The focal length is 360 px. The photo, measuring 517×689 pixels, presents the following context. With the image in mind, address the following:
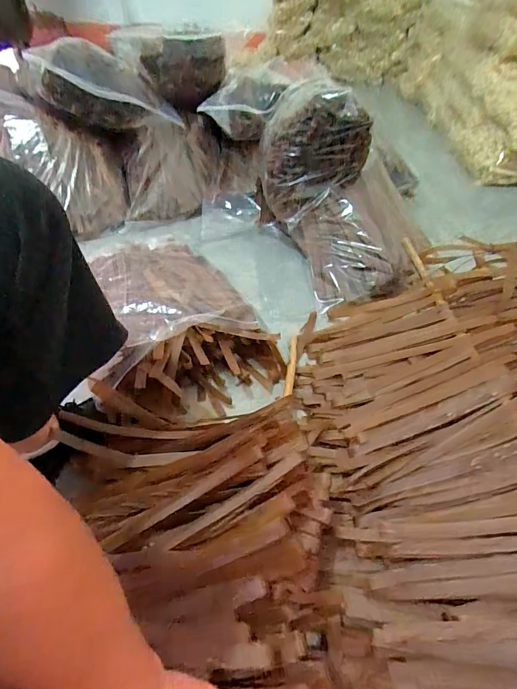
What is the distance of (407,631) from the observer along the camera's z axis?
17.43 inches

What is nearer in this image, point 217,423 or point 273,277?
point 217,423

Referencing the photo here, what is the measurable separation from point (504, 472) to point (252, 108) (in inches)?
45.19

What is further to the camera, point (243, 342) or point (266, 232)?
point (266, 232)

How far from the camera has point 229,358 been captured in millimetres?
710

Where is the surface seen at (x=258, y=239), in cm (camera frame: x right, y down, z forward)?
(0.1, -32.1, 111.3)

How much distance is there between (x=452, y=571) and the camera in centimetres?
46.5

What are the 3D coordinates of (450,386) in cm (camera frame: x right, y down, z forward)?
(31.8, 7.0, 59.9)

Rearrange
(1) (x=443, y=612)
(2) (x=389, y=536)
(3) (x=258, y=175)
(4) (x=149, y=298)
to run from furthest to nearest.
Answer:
(3) (x=258, y=175)
(4) (x=149, y=298)
(2) (x=389, y=536)
(1) (x=443, y=612)

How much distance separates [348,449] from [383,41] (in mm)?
2477

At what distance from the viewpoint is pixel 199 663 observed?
1.112ft

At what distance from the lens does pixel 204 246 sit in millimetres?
1074

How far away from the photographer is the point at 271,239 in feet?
3.601

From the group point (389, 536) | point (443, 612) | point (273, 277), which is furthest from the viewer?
point (273, 277)

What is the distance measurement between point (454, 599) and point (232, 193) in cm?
107.6

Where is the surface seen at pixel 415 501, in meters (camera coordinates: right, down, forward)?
(0.229, 0.230, 0.530)

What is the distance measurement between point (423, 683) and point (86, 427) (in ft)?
1.800

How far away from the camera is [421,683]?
405mm

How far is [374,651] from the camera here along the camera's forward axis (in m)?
0.443

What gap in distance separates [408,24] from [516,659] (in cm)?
262.3

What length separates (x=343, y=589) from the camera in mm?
509

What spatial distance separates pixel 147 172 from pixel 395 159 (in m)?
0.811

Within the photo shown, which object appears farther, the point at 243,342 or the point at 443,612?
the point at 243,342
